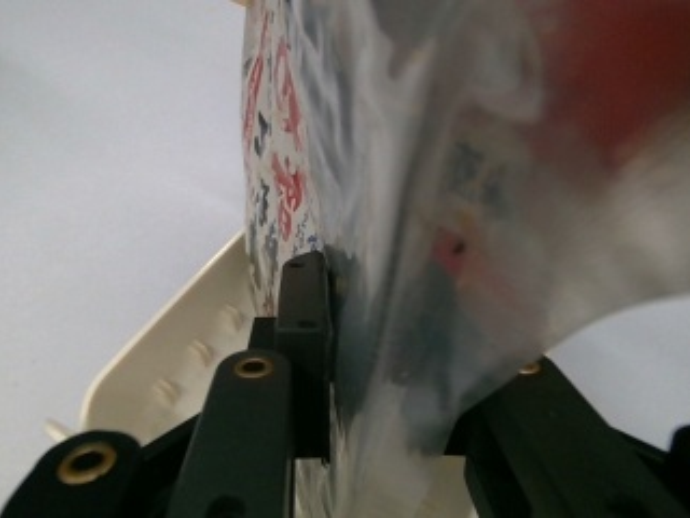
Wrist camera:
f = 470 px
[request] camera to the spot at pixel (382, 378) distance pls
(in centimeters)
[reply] approximately 7.1 cm
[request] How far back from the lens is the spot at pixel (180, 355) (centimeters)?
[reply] approximately 22.2 cm
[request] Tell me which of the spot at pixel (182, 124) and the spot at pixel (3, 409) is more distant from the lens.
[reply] the spot at pixel (182, 124)
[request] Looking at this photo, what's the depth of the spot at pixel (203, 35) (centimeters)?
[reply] approximately 42.8 cm
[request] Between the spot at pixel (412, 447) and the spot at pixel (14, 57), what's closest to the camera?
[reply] the spot at pixel (412, 447)
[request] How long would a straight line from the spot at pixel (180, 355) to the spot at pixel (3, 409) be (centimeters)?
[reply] approximately 9.6 cm
